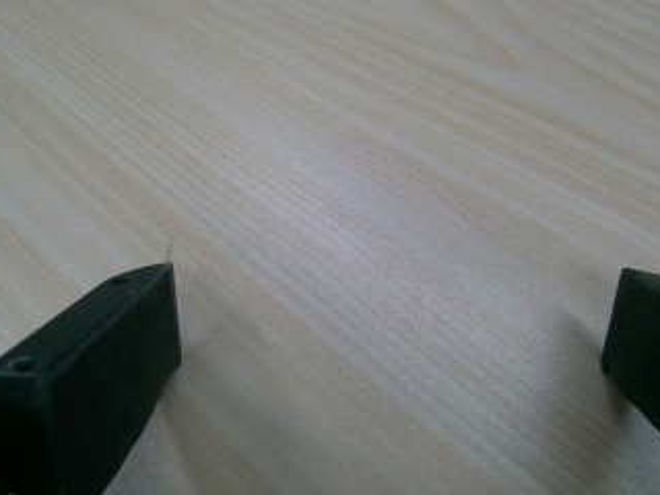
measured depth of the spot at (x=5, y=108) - 135mm
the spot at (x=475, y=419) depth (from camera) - 91mm
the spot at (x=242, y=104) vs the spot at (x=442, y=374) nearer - the spot at (x=442, y=374)
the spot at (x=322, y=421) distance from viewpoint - 92mm
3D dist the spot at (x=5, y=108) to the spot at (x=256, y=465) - 126mm
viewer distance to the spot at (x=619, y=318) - 78mm
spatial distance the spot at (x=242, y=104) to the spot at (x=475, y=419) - 105mm
